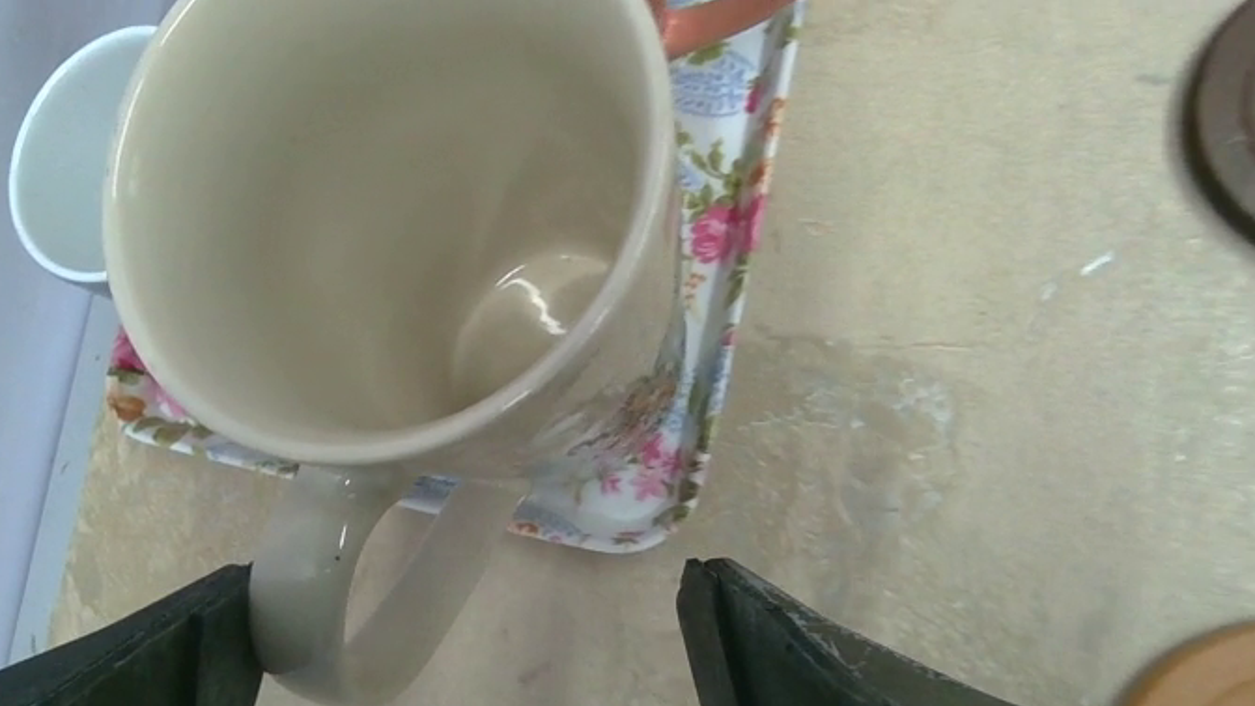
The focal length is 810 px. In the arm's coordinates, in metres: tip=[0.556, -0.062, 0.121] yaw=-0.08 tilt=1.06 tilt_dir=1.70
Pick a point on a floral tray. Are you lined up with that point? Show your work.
Floral tray: at (611, 508)
Where the gripper would land if it went straight down: (606, 593)
Gap right in the picture ≈ 0.003 m
Gap up in the picture ≈ 0.025 m
Picture right, in the arm's axes = (cos(yaw), sin(yaw)) = (cos(-0.08), sin(-0.08)) = (0.997, -0.080)
Picture up, in the arm's axes = (-sin(yaw), cos(yaw)) = (0.080, 0.997)
Move = gap right * picture right + gap up * picture up = 0.003 * (0.997, -0.080) + 0.025 * (0.080, 0.997) = (0.005, 0.025) m
New position = tip + move = (0.556, -0.062) + (0.005, 0.025) = (0.561, -0.037) m
Distance to move = sqrt(0.005^2 + 0.025^2) = 0.025 m
Lined up (within 0.02 m)? 0.025 >= 0.02, so no
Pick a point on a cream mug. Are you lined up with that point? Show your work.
Cream mug: at (391, 208)
Where the gripper would land if it went straight down: (606, 593)
Gap right in the picture ≈ -0.020 m
Gap up in the picture ≈ 0.078 m
Picture right, in the arm's axes = (cos(yaw), sin(yaw)) = (cos(-0.08), sin(-0.08)) = (0.997, -0.080)
Picture up, in the arm's axes = (-sin(yaw), cos(yaw)) = (0.080, 0.997)
Move = gap right * picture right + gap up * picture up = -0.020 * (0.997, -0.080) + 0.078 * (0.080, 0.997) = (-0.014, 0.079) m
New position = tip + move = (0.556, -0.062) + (-0.014, 0.079) = (0.542, 0.017) m
Distance to move = sqrt((-0.014)^2 + 0.079^2) = 0.080 m
Lined up (within 0.02 m)? 0.080 >= 0.02, so no
